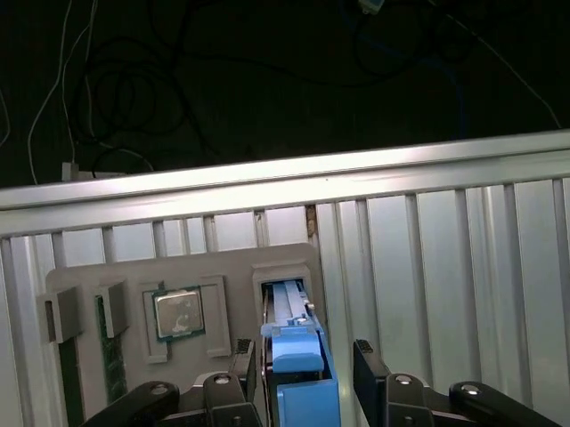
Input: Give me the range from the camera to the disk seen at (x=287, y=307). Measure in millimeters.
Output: roughly 182 millimeters
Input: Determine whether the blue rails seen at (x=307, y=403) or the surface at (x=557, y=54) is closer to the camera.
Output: the blue rails seen at (x=307, y=403)
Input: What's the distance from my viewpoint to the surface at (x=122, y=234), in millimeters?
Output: roughly 273 millimeters
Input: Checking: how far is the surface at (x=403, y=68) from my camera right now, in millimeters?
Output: roughly 1109 millimeters
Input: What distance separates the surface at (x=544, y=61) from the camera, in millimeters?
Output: roughly 1122 millimeters
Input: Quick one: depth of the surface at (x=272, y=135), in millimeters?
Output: roughly 1100 millimeters
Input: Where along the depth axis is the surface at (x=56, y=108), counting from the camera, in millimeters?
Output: roughly 1094 millimeters
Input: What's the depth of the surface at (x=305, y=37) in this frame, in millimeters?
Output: roughly 1094 millimeters
